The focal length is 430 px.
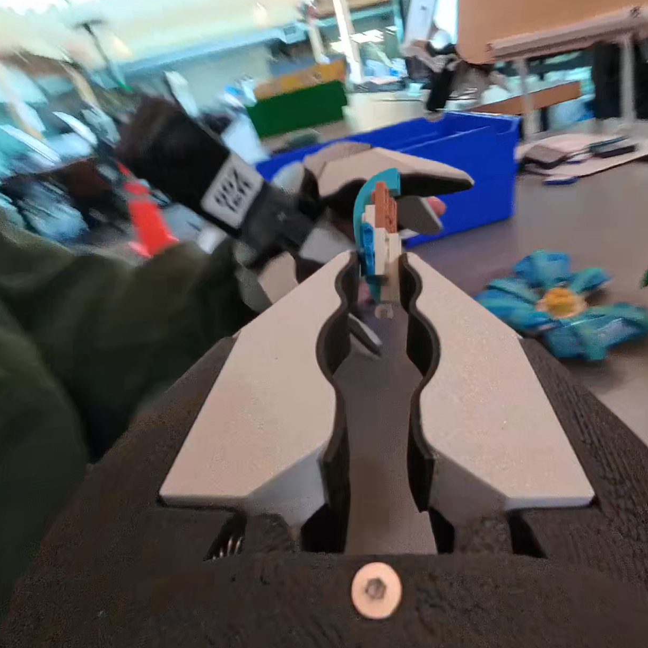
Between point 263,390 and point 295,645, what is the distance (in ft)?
0.14

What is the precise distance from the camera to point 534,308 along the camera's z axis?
277 mm

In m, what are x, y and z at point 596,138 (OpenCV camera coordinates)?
(0.426, -0.290, 0.595)

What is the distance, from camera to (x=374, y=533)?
0.19 m

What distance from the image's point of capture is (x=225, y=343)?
10.0 centimetres

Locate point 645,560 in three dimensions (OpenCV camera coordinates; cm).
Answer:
(4.3, 3.1, 5.3)

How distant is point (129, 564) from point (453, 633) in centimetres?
4.2

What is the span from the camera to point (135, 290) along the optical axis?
363 millimetres

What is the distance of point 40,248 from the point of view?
1.241 feet

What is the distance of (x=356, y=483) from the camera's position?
217mm

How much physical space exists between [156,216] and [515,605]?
360.6cm

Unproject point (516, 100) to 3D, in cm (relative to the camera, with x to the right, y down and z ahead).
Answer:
(35.5, -41.3, 71.6)

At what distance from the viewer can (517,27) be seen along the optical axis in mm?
537

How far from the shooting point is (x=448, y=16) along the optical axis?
165.05 inches

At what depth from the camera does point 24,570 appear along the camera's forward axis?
272mm
